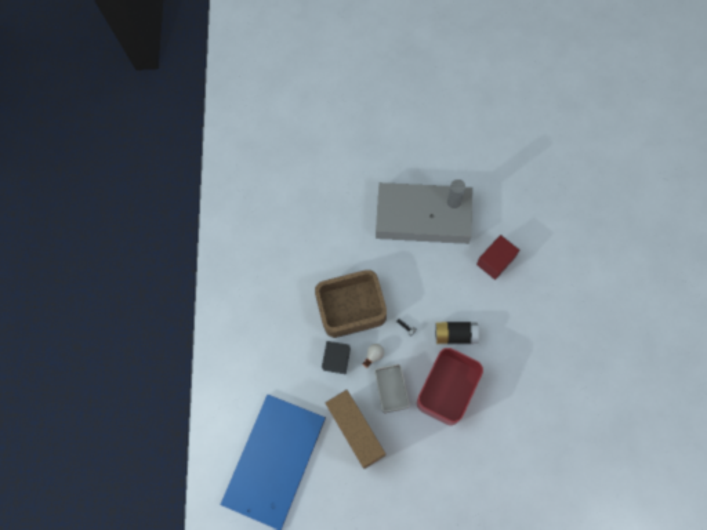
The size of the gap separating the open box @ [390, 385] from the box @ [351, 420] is 3cm.
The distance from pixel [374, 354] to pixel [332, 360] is 6cm.
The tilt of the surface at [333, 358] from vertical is 90 deg.
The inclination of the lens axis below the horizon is 72 deg.
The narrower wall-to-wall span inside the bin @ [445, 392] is 6cm.
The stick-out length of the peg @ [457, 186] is 6cm.
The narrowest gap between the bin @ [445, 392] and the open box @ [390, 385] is 1cm.
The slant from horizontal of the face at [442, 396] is 0 deg.
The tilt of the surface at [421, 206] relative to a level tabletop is 0 deg.
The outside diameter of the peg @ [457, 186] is 2cm.
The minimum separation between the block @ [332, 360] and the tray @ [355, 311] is 1cm.
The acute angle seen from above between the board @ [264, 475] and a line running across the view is 68 deg.
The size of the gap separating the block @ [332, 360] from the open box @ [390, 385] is 4cm.
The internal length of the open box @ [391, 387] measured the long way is 6cm.
